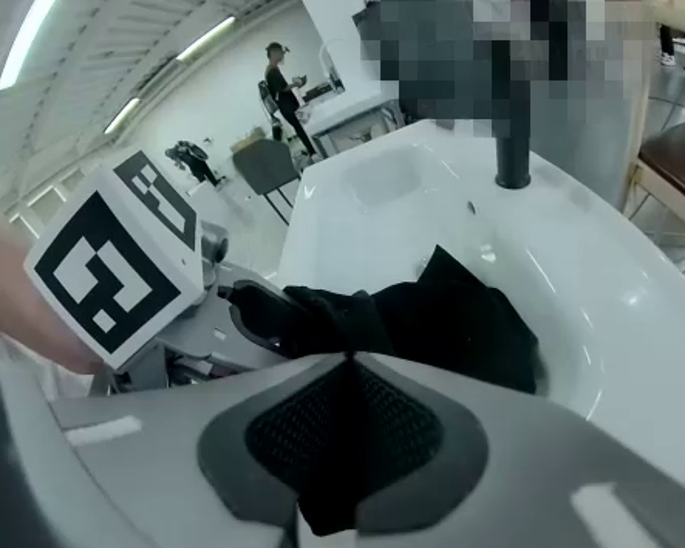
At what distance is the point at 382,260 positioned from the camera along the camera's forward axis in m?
0.433

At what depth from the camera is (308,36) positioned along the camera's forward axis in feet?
9.700

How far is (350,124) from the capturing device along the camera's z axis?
3.332ft

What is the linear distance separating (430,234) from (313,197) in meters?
0.250

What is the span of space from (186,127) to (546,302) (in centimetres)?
601.7

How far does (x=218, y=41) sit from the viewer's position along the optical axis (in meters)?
2.856

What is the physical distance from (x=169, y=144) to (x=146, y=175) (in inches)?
240.60

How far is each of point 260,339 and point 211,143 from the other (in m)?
5.756

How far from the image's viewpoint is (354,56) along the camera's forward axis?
1.258m

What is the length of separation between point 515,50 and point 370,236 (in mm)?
388

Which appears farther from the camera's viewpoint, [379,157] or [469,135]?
[379,157]

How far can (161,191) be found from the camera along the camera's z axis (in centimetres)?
10.6

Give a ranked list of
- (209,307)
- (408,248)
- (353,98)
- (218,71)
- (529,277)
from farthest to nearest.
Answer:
1. (218,71)
2. (353,98)
3. (408,248)
4. (529,277)
5. (209,307)

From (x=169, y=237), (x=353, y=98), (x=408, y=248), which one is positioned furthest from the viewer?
(x=353, y=98)

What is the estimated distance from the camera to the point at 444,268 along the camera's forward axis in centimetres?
32.2

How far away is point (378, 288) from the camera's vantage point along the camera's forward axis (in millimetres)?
406

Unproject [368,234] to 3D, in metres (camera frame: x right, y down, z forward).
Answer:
(0.055, -0.082, 0.484)

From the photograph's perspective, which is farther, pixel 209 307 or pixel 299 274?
pixel 299 274

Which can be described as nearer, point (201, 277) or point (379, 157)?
point (201, 277)

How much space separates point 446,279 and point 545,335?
16.1cm

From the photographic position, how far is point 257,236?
239.7cm

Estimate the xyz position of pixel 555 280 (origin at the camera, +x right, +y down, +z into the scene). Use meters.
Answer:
(0.185, 0.012, 0.163)

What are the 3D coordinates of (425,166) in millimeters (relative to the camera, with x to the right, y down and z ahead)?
(169, -215, 427)
